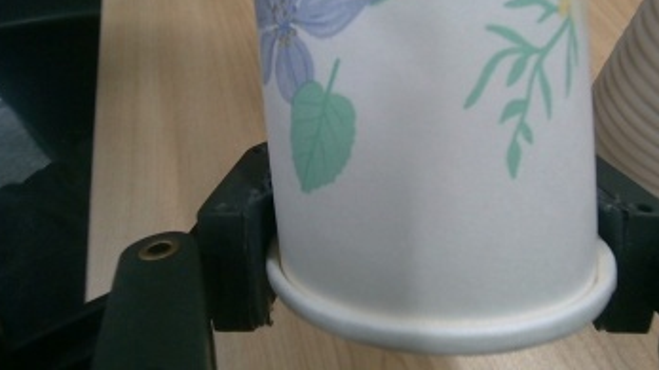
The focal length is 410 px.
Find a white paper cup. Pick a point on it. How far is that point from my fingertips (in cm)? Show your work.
Where the fingertips would meet: at (409, 166), depth: about 11.2 cm
White paper cup: at (441, 257), depth: about 5.5 cm
Ahead = object depth - fingertip depth = 5.5 - 11.2 = -5.7 cm
Right of the fingertips: about 0.0 cm
Down from the fingertips: about 0.9 cm
Straight-line distance = sqrt(ahead^2 + right^2 + down^2) = sqrt((-5.7)^2 + 0.0^2 + 0.9^2) = 5.8 cm
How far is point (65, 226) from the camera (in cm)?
22.9
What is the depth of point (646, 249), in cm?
6.7
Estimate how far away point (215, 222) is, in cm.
6.6
